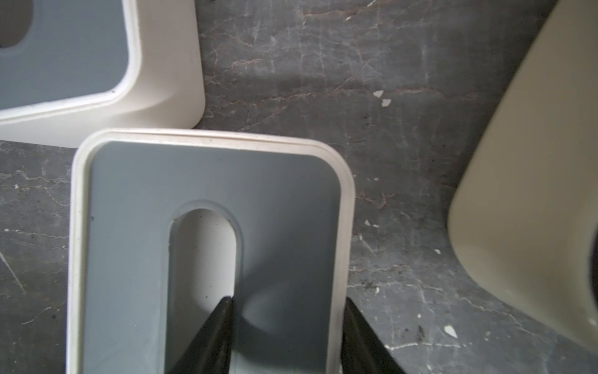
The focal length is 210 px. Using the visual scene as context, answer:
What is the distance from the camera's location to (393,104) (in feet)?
0.436

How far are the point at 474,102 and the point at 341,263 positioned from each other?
0.130 metres

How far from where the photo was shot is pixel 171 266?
0.093 meters

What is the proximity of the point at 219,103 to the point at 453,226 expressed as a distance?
0.544 feet

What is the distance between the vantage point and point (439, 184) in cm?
13.3

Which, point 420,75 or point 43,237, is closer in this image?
point 420,75

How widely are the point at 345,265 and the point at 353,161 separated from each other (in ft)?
0.242

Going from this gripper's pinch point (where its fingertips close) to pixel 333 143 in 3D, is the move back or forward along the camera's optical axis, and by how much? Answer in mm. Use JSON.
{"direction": "forward", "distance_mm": 43}

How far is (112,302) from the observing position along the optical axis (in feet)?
0.314

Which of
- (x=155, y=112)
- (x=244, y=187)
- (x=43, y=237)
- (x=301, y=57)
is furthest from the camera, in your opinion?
(x=43, y=237)

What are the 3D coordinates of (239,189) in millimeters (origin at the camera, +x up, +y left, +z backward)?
(-1, 20, -84)

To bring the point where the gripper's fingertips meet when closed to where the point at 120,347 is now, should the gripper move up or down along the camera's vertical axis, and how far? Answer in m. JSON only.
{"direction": "down", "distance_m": 0.018}

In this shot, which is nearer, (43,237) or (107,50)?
(107,50)

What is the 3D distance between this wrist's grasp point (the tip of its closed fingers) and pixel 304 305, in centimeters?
1.4

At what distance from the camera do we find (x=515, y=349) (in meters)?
0.134

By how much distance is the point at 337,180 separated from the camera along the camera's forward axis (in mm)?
80

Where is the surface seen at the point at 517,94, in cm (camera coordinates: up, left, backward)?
(4.9, -13.0, -11.9)

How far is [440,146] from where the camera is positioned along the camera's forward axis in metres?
0.132

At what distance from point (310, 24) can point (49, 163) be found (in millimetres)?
212

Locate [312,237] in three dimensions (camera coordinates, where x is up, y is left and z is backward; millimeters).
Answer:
(-19, -10, -83)

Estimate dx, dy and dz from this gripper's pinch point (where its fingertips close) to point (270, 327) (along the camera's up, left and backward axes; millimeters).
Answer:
(-3, 8, 9)

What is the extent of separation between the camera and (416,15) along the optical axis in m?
0.129

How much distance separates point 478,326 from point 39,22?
0.278 m

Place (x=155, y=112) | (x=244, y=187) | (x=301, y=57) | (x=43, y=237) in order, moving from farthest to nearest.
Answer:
(x=43, y=237), (x=301, y=57), (x=155, y=112), (x=244, y=187)

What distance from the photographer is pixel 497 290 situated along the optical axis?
0.106 meters

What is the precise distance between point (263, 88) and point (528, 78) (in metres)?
0.153

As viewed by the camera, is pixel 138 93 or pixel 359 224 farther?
pixel 359 224
